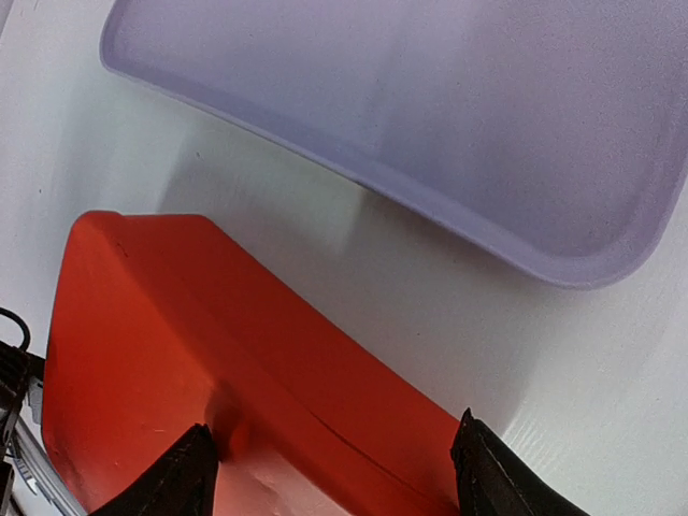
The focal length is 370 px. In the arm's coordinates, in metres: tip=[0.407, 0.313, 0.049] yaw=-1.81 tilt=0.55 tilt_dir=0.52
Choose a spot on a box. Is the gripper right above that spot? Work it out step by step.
Box: at (162, 344)
Spot straight below the gripper: (333, 447)
Error right in the image: about -0.048 m
Error up in the image: about 0.027 m
Image right, in the arm's axes = (cos(yaw), sin(yaw)) = (cos(-1.81), sin(-1.81)) = (-0.237, -0.972)
Image up, in the arm's axes = (-sin(yaw), cos(yaw)) = (0.972, -0.237)
Move = error right * image right + error up * image up = -0.048 * (-0.237, -0.972) + 0.027 * (0.972, -0.237) = (0.038, 0.040) m
Target = tip + move = (0.407, 0.313) + (0.038, 0.040) = (0.445, 0.353) m
Distance to move = sqrt(0.038^2 + 0.040^2) = 0.055 m
Lined up (within 0.02 m)? 0.055 >= 0.02, so no
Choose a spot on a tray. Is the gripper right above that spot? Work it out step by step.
Tray: at (430, 108)
Spot straight below the gripper: (333, 447)
Error right in the image: about 0.019 m
Error up in the image: about 0.102 m
Image right, in the arm's axes = (cos(yaw), sin(yaw)) = (cos(-1.81), sin(-1.81)) = (-0.237, -0.972)
Image up, in the arm's axes = (-sin(yaw), cos(yaw)) = (0.972, -0.237)
Move = error right * image right + error up * image up = 0.019 * (-0.237, -0.972) + 0.102 * (0.972, -0.237) = (0.095, -0.043) m
Target = tip + move = (0.407, 0.313) + (0.095, -0.043) = (0.502, 0.270) m
Distance to move = sqrt(0.095^2 + (-0.043)^2) = 0.104 m
Lined up (within 0.02 m)? 0.104 >= 0.02, so no
